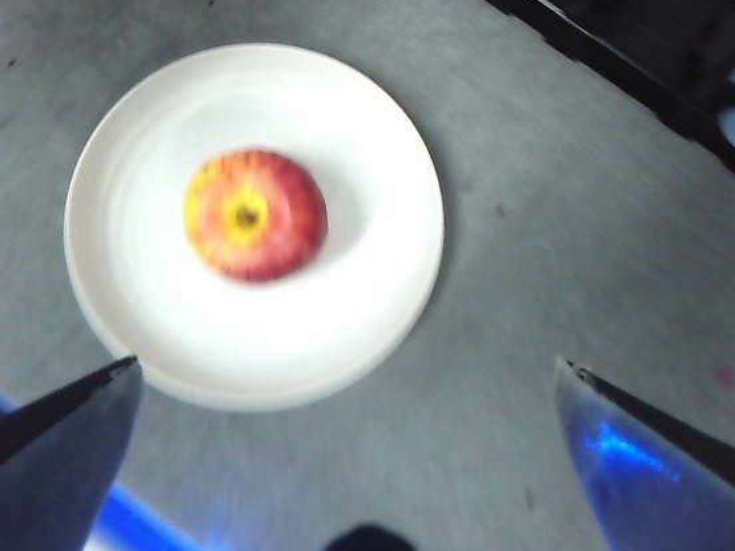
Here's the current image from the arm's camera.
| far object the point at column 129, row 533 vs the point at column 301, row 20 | the point at column 301, row 20 |
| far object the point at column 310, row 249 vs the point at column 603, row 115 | the point at column 603, row 115 |
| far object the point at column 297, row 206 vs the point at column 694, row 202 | the point at column 694, row 202 |
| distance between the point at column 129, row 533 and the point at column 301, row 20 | 33.3cm |
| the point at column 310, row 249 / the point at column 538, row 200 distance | 14.7cm |
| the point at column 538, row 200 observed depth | 35.4cm |
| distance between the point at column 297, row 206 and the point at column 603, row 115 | 20.4cm |
